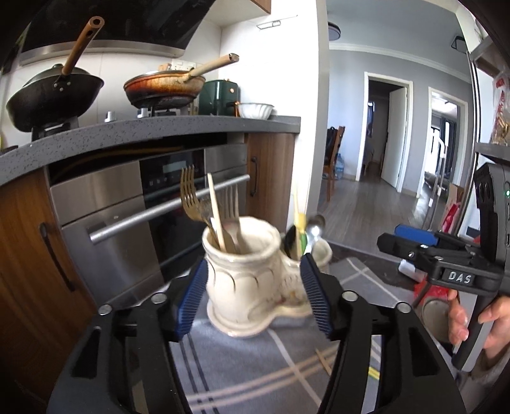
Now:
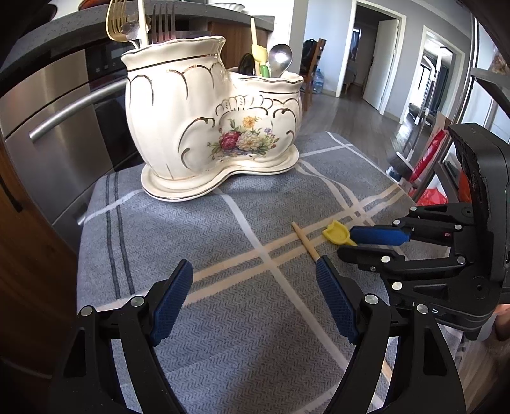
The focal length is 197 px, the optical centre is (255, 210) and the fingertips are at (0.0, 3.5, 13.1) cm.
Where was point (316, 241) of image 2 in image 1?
[330, 360]
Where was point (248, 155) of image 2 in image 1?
[288, 305]
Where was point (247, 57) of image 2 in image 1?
[291, 230]
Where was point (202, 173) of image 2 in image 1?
[257, 319]
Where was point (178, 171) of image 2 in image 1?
[242, 321]
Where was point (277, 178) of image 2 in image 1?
[307, 317]
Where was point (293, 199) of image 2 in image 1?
[317, 331]
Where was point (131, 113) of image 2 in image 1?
[214, 289]
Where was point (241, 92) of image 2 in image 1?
[289, 273]
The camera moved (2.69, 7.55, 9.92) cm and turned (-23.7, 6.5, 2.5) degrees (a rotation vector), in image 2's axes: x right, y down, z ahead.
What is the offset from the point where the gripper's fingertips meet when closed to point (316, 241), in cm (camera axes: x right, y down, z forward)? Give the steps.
In image 1: (330, 360)
Lens distortion: too large to triangulate
Estimated depth ≈ 17.4 cm
Right of the camera ≈ 5.7 cm
Down from the camera ≈ 2.8 cm
Offset = (right, down, depth) - fingertips = (5.7, 2.8, 17.4) - (0.0, 3.5, 13.1) = (5.7, -0.7, 4.3) cm
If I closed now, would that point be between the fingertips? no
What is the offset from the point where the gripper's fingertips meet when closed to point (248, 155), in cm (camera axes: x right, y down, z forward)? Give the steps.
In image 1: (288, 305)
Lens distortion: too large to triangulate
Estimated depth ≈ 18.8 cm
Right of the camera ≈ -0.6 cm
Down from the camera ≈ -5.5 cm
Offset = (right, down, depth) - fingertips = (-0.6, -5.5, 18.8) - (0.0, 3.5, 13.1) = (-0.6, -9.0, 5.7) cm
If I closed now, would that point be between the fingertips? no
